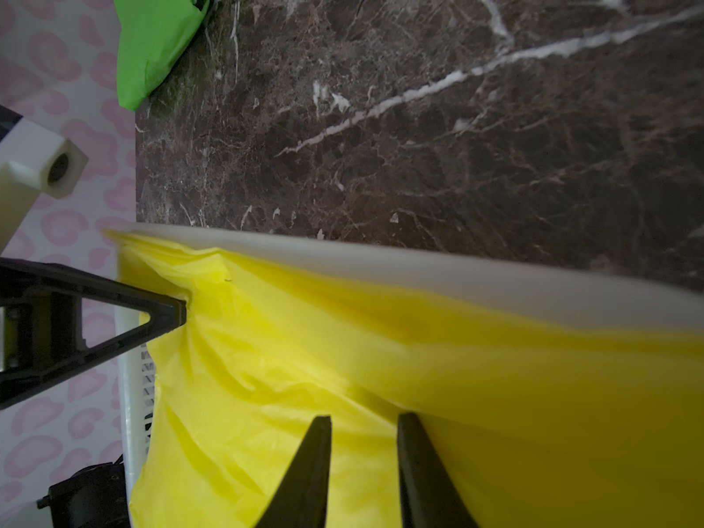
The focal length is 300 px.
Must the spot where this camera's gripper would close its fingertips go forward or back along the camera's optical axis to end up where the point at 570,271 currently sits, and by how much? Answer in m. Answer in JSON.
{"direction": "forward", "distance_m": 0.040}

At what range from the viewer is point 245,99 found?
297 millimetres

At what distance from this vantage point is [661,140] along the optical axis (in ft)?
0.373

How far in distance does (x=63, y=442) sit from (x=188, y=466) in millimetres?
637

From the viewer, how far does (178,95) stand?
398 mm

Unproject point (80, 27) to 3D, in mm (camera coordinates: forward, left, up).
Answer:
(477, 426, 346)

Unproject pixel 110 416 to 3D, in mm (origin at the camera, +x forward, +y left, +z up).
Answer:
(632, 505, -298)

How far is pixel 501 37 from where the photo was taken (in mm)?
148

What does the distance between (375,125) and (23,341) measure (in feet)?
0.717

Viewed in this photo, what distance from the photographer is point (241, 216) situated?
0.316 meters

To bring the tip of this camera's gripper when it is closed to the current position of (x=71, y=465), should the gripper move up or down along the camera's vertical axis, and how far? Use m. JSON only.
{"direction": "down", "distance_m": 0.322}

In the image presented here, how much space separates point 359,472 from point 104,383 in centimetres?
72.3

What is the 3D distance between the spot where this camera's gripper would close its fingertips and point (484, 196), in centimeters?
12.6

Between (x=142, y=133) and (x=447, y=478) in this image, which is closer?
(x=447, y=478)

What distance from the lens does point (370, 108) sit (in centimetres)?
20.2

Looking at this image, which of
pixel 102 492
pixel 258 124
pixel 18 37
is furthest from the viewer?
pixel 18 37

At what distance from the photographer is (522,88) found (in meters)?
0.143

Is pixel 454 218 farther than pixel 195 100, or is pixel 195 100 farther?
pixel 195 100

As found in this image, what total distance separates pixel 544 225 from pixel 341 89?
162 millimetres

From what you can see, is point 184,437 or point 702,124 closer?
point 702,124

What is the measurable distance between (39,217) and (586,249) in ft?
2.349

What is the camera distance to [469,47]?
0.158 metres

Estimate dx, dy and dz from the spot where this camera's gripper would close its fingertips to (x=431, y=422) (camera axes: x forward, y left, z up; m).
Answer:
(0.005, -0.024, 0.001)

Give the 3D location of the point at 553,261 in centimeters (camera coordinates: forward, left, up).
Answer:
(14.0, -9.7, 0.1)

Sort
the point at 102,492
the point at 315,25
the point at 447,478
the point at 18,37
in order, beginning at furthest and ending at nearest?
the point at 18,37, the point at 102,492, the point at 315,25, the point at 447,478

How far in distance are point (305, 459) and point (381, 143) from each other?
176 millimetres

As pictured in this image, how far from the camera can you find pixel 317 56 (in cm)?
23.0
